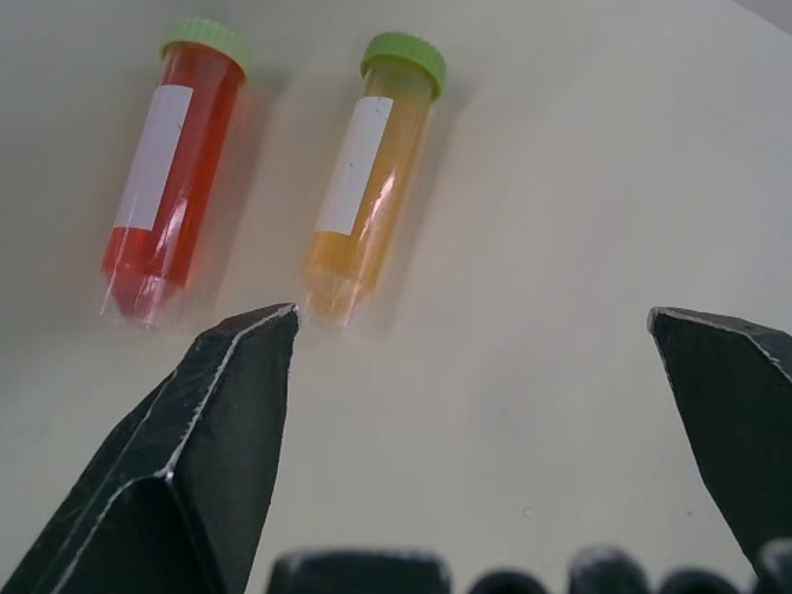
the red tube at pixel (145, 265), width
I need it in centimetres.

2.9

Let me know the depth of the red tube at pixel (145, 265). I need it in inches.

7.7

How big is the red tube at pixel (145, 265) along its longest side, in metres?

0.109

